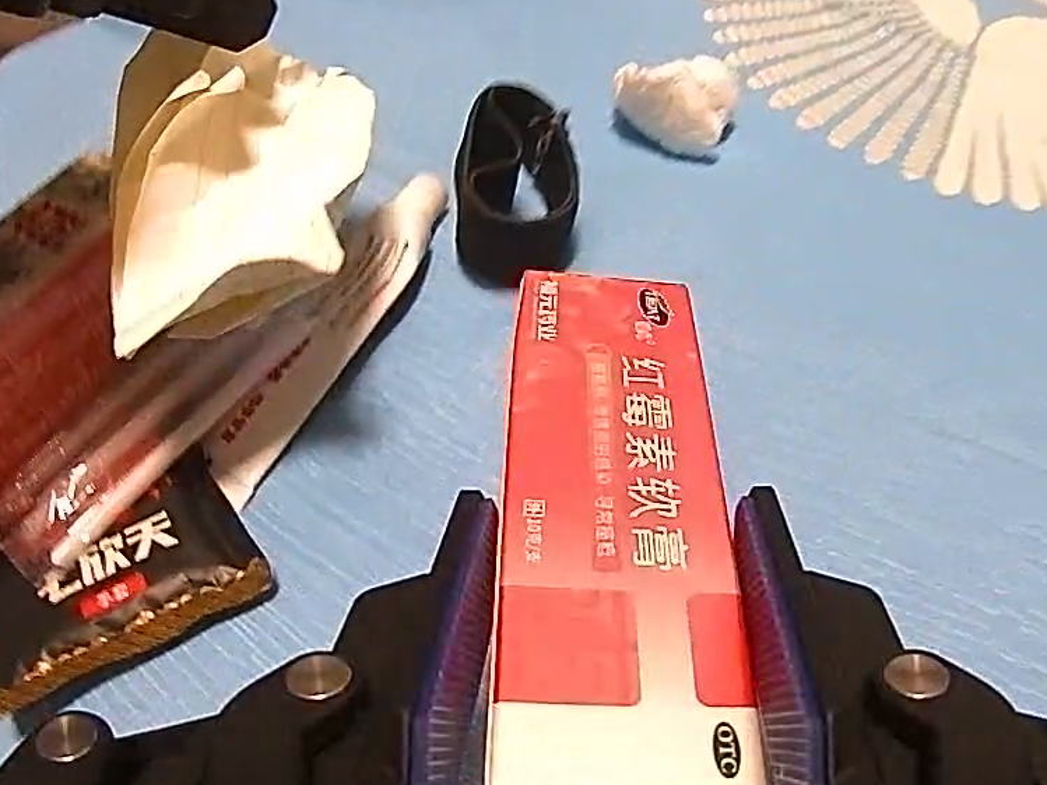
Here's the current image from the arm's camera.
Hey, how wide's the white tissue seen at column 681, row 102? Reply in plain English.
It measures about 4.1 centimetres.
Which one is less deep in the scene, the black snack sachet or the black strap? Reply in plain English.
the black snack sachet
How far is the white tissue seen at column 681, row 102 from me, looking through this camera? Reply in plain English.
I'd say 27.7 centimetres.
